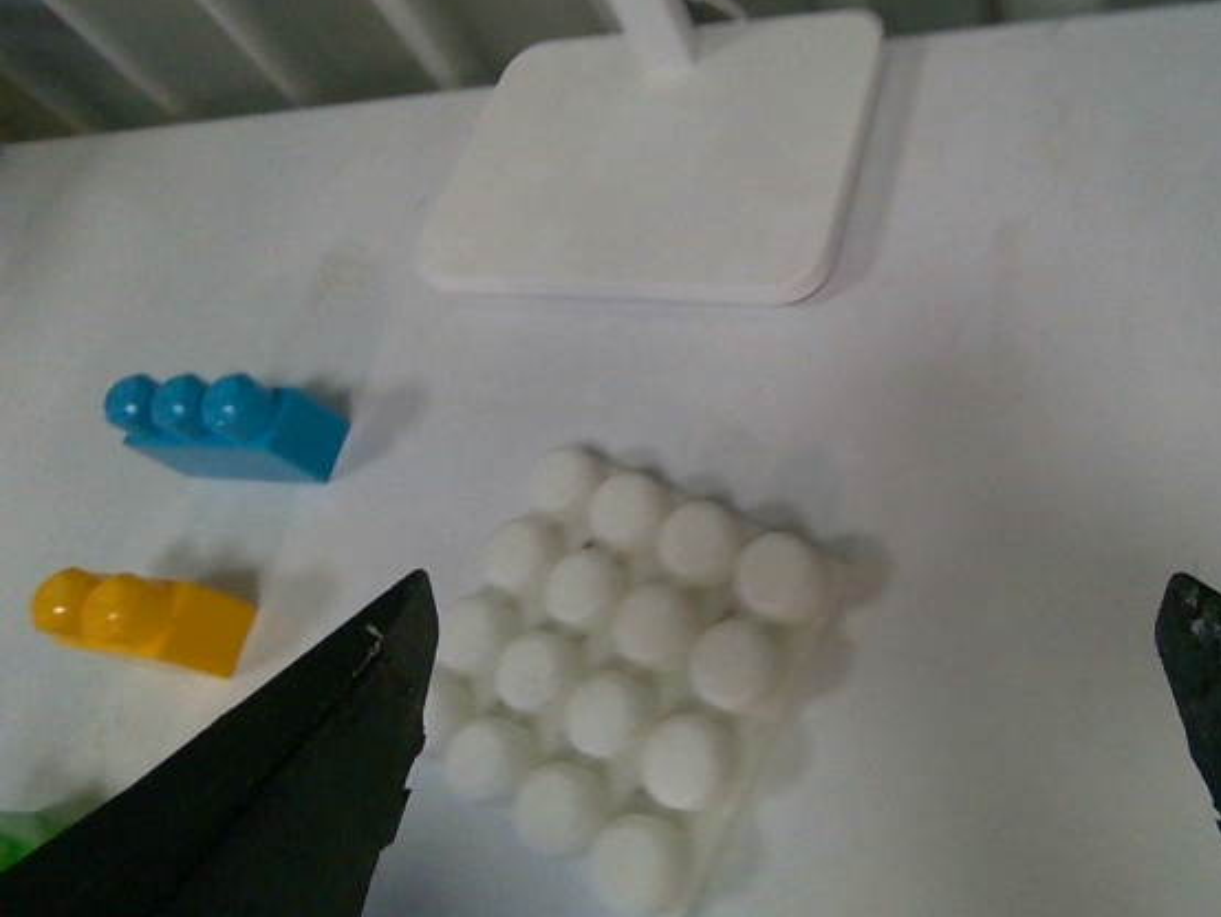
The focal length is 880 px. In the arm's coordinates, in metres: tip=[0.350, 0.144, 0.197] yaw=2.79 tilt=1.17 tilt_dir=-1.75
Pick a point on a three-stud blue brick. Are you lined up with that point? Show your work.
Three-stud blue brick: at (232, 430)
Spot straight below the gripper: (971, 849)
Offset right in the image ≈ -0.290 m
Offset up in the image ≈ 0.172 m
Image right, in the arm's axes = (cos(yaw), sin(yaw)) = (cos(2.79), sin(2.79)) = (-0.939, 0.344)
Image up, in the arm's axes = (-sin(yaw), cos(yaw)) = (-0.344, -0.939)
Move = offset right * image right + offset up * image up = -0.290 * (-0.939, 0.344) + 0.172 * (-0.344, -0.939) = (0.213, -0.261) m
Goal = tip + move = (0.350, 0.144) + (0.213, -0.261) = (0.563, -0.117) m
Distance to move = sqrt(0.213^2 + (-0.261)^2) = 0.337 m
Lined up (within 0.02 m)? 0.337 >= 0.02, so no
